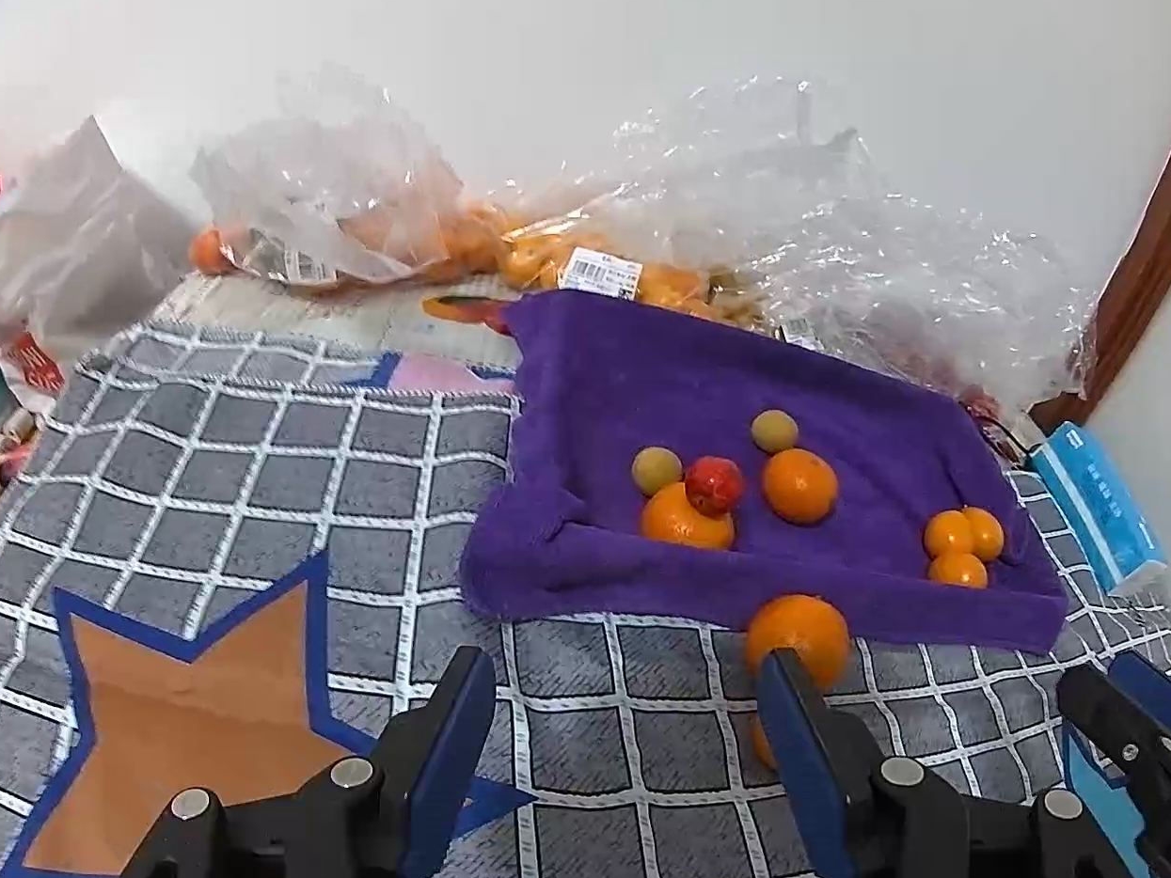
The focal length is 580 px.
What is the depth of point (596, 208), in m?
0.383
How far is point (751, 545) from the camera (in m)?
0.281
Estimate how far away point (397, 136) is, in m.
0.262
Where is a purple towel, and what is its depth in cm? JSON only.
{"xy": [713, 385], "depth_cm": 37.3}
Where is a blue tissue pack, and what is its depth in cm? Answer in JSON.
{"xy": [1097, 508], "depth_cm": 37.5}
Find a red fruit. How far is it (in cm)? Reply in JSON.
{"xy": [715, 486], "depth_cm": 22.8}
